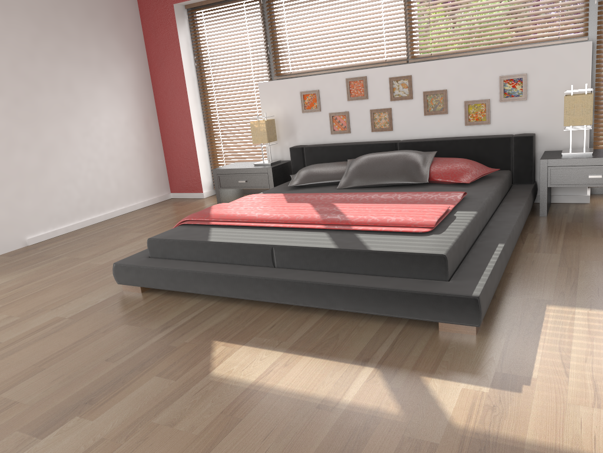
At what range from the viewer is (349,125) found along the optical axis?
484 cm

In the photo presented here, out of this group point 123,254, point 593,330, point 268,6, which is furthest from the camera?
point 268,6

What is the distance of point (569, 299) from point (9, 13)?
481cm

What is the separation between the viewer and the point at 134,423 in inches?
74.0

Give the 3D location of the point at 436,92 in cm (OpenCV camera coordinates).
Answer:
(113, -112, 438)

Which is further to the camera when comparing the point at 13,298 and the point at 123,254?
the point at 123,254

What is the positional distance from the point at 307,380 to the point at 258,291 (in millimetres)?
765

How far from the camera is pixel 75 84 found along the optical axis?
16.7ft

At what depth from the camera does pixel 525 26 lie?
4.25 metres

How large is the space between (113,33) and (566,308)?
5042 mm

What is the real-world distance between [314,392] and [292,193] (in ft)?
7.07

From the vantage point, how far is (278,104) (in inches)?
202

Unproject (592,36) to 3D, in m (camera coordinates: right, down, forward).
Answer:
(2.24, -1.46, 4.02)

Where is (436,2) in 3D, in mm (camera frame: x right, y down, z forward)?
(1154, -1913, 4459)

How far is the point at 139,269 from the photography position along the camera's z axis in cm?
311

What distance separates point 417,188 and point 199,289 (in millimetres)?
1776

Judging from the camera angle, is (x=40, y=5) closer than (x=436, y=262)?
No

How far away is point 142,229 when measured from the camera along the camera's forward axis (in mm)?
4833

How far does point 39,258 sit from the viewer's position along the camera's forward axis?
167 inches

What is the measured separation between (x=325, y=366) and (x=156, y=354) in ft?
2.62

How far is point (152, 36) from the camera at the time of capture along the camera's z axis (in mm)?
5777

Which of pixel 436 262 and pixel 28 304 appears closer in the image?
pixel 436 262

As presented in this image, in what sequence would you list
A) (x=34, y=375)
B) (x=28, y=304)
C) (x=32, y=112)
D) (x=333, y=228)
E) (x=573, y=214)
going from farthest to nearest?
(x=32, y=112) > (x=573, y=214) > (x=28, y=304) > (x=333, y=228) > (x=34, y=375)
